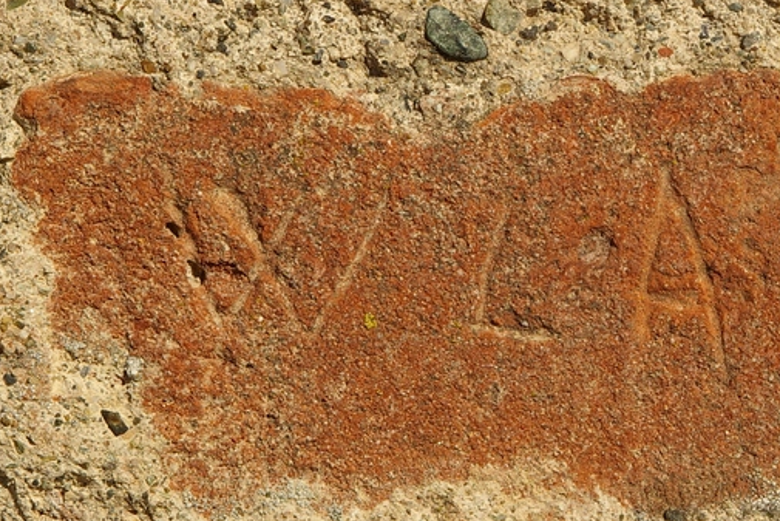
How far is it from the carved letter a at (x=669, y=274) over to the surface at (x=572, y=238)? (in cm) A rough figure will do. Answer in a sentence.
The direct distance between the carved letter a at (x=669, y=274) and the surface at (x=572, y=238) works out to 2cm.

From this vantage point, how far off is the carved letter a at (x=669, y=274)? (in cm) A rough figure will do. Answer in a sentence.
The carved letter a at (x=669, y=274) is at a depth of 39cm.

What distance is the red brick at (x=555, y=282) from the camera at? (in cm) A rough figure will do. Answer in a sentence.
The distance from the camera to the red brick at (x=555, y=282) comes out to 39cm.

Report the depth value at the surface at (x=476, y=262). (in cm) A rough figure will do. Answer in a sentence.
The distance between the lens and the surface at (x=476, y=262) is 38cm.

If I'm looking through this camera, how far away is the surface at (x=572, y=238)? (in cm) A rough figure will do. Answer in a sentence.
The estimated depth of the surface at (x=572, y=238) from the camera is 39cm.

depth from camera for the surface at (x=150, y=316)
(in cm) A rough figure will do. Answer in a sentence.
The camera sees the surface at (x=150, y=316) at a depth of 39cm.

